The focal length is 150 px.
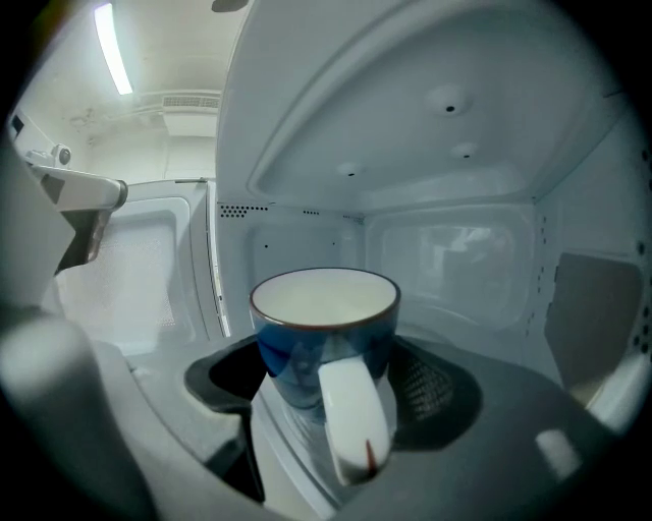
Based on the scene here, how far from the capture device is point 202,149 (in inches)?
78.73

